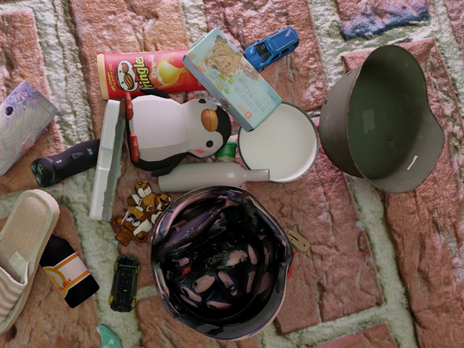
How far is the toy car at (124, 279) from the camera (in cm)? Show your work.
Edges: (129, 254), (121, 312)
Physical span across the line of sight ≈ 10.6 cm
Span in pixels = sqrt((129 - 121)^2 + (312 - 254)^2) = 59 px
Focal length ≈ 440 px
Distance = focal length * physical span / span in pixels = 440 * 10.6 / 59 = 79.1 cm
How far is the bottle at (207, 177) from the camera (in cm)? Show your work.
Edges: (157, 180), (268, 169)
Physical span across the line of sight ≈ 19.9 cm
Span in pixels = sqrt((268 - 157)^2 + (180 - 169)^2) = 112 px
Distance = focal length * physical span / span in pixels = 440 * 19.9 / 112 = 78.2 cm
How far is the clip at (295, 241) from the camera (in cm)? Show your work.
Edges: (287, 228), (300, 252)
Physical span across the line of sight ≈ 5.2 cm
Span in pixels = sqrt((300 - 287)^2 + (252 - 228)^2) = 27 px
Distance = focal length * physical span / span in pixels = 440 * 5.2 / 27 = 84.7 cm
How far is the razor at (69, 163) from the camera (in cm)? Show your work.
Edges: (31, 170), (99, 144)
Physical span across the line of sight ≈ 13.0 cm
Span in pixels = sqrt((99 - 31)^2 + (170 - 144)^2) = 73 px
Distance = focal length * physical span / span in pixels = 440 * 13.0 / 73 = 78.4 cm
